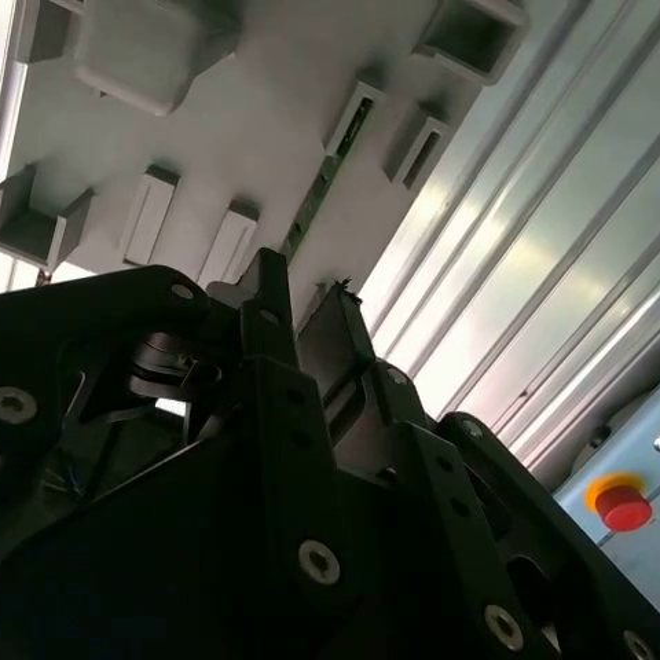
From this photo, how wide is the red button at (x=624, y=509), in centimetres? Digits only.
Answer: 2.7
